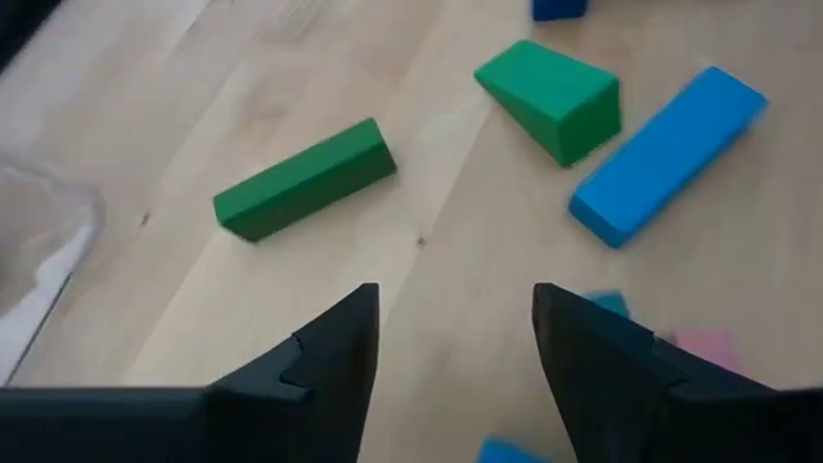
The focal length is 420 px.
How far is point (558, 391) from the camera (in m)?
0.09
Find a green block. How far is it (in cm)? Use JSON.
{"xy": [558, 94], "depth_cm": 15.9}
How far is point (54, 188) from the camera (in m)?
0.22
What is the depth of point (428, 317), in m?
0.16
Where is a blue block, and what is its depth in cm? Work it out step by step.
Pixel: (624, 193)
Endpoints: (588, 227), (741, 84)
Size in the image = √((741 - 588)² + (227 - 84)²) = 209 px
True size ≈ 7.8 cm
Distance = focal length × true size / size in the image = 420 × 7.8 / 209 = 15.7 cm
